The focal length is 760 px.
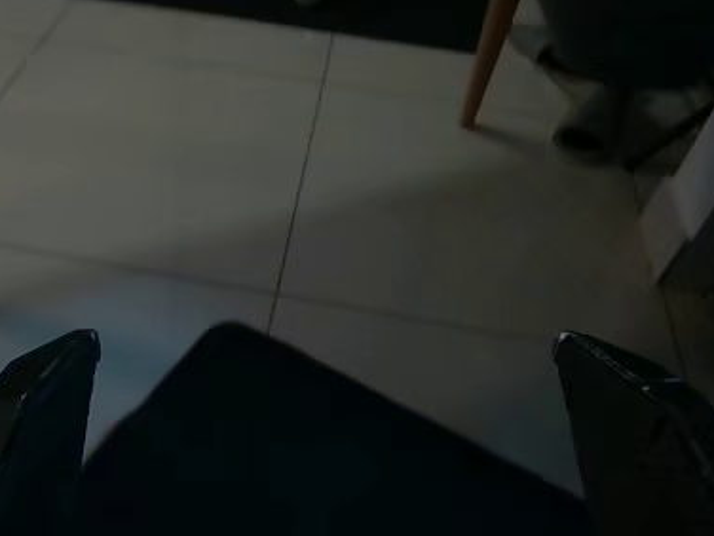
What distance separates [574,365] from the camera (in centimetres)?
10.9

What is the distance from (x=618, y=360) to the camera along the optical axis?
10.0 centimetres

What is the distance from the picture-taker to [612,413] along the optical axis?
3.79 inches

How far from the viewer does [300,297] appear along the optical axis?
1.168 meters

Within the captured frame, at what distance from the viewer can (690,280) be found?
1268 mm

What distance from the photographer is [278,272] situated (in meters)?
1.195

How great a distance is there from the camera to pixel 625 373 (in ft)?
0.312

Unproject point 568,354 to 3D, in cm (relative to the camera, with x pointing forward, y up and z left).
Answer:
(11.1, -1.2, -3.0)

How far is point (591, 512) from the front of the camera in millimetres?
100

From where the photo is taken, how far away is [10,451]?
0.244 ft
